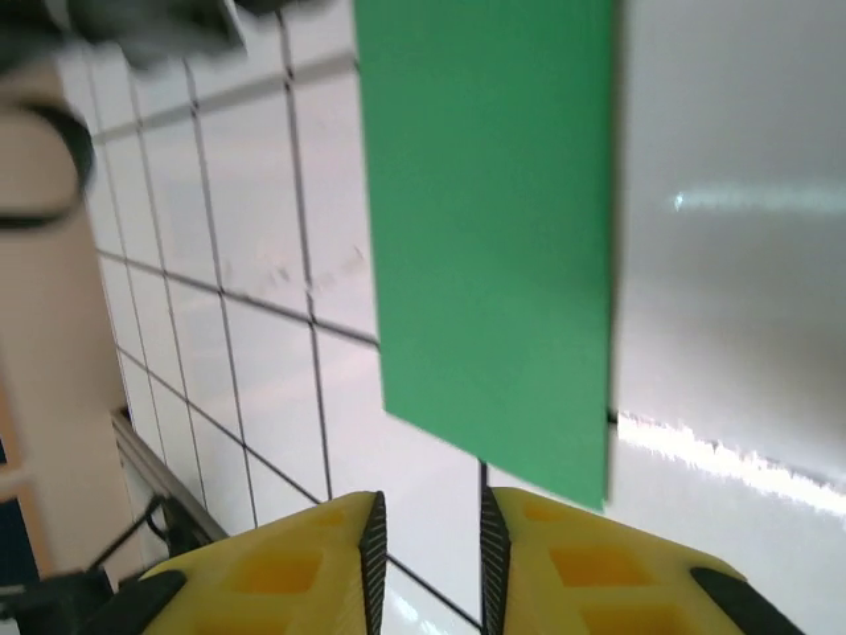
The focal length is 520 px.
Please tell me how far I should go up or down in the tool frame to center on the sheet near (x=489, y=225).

3.1 cm up

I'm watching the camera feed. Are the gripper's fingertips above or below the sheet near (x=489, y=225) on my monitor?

below

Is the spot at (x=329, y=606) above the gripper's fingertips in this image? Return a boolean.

false

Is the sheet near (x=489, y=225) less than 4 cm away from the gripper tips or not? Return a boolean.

false

